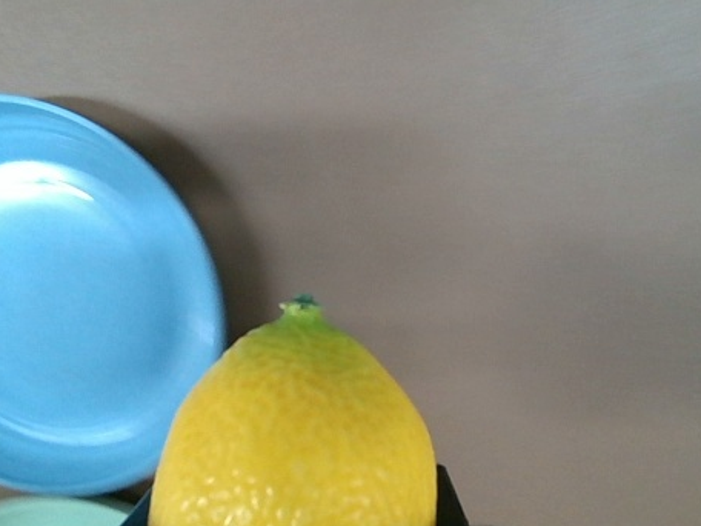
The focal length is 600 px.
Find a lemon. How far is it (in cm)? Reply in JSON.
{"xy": [294, 508], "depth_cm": 10.4}
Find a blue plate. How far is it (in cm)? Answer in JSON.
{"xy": [37, 308], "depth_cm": 29.0}
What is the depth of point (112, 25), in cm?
26.0
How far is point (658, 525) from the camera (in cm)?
29.1
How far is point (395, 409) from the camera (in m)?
0.12
